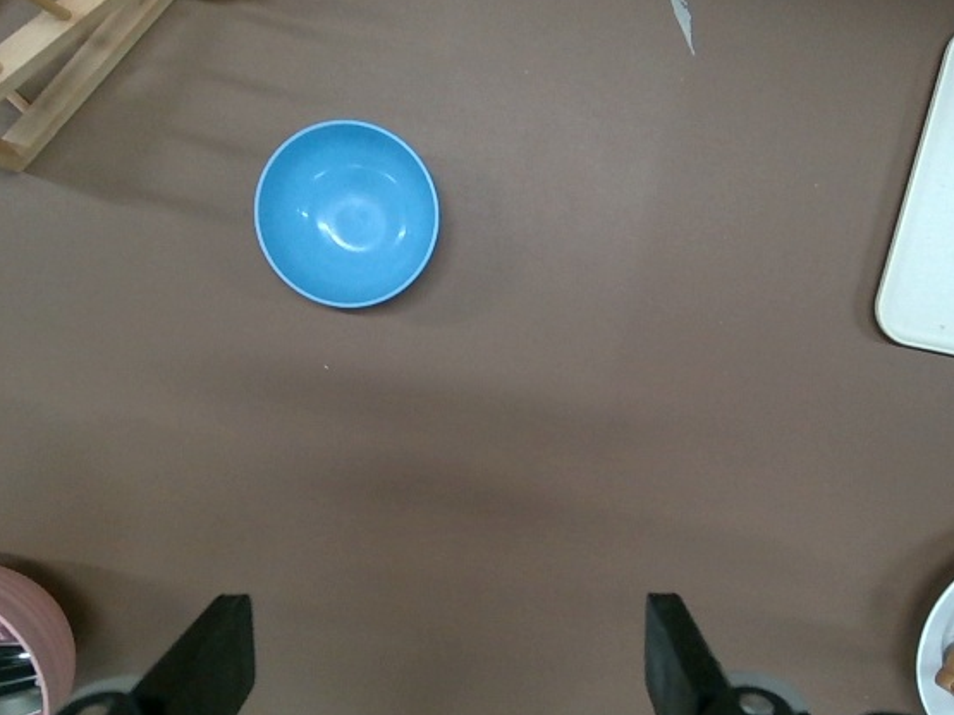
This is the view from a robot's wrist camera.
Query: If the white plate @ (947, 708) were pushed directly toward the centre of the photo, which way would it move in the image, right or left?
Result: Left.
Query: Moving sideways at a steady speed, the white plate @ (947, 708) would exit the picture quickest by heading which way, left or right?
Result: Right.
